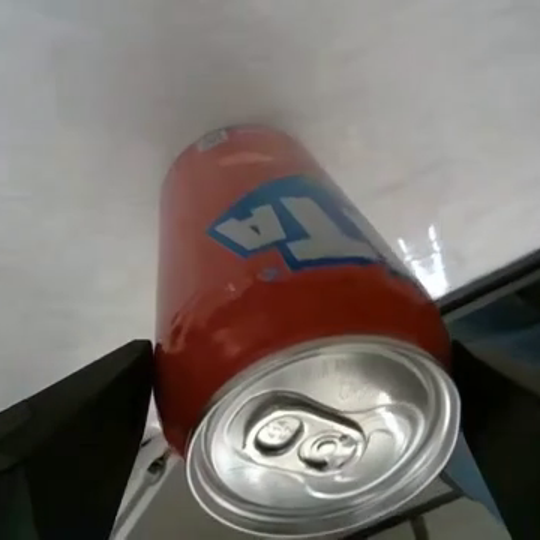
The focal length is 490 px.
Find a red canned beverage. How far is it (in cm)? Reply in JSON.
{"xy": [305, 395], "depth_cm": 8.6}
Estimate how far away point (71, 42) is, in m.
0.163
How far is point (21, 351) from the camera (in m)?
0.228
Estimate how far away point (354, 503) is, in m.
0.100
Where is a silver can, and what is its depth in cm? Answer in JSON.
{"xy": [326, 435], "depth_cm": 9.1}
